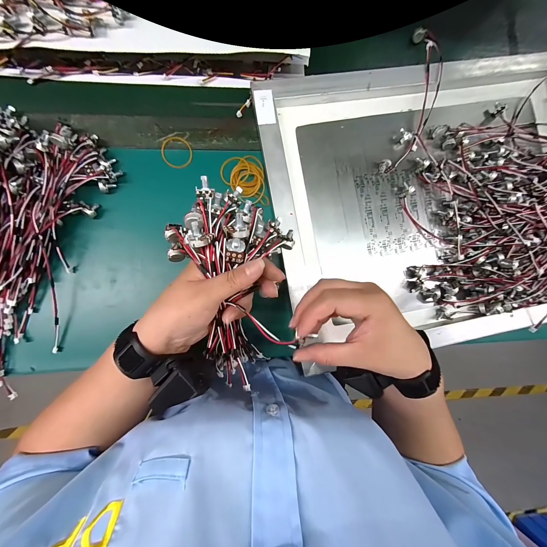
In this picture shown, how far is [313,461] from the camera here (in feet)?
0.571

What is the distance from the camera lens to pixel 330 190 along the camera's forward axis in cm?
35.4

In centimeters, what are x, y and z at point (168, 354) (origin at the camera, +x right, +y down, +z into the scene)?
(-9.9, 7.6, 21.9)

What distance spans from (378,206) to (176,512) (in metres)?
0.398

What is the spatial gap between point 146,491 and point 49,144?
372 mm

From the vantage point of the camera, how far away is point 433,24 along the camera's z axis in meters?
0.472

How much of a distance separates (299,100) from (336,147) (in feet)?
0.283

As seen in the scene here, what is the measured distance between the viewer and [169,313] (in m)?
0.197

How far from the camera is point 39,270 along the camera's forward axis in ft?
0.980

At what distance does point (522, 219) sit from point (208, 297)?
439mm

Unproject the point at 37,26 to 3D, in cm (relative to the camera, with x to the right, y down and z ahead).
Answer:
(-27.9, -29.2, 27.7)

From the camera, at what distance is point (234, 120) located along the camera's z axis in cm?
34.7

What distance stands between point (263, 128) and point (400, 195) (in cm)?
22.8

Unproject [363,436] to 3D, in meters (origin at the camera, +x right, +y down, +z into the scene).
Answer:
(0.076, 0.138, 0.196)

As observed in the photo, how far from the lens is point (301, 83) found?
0.336m

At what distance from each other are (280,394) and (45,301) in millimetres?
332

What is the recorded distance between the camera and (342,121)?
1.175 feet

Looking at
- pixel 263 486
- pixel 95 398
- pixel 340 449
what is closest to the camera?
pixel 263 486

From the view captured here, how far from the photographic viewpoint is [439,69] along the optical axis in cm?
34.7

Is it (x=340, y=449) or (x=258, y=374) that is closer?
(x=340, y=449)

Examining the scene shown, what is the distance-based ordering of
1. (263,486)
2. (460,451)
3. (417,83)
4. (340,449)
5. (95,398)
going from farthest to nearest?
1. (417,83)
2. (460,451)
3. (95,398)
4. (340,449)
5. (263,486)

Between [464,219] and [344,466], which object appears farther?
[464,219]

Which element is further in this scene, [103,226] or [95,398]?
[103,226]
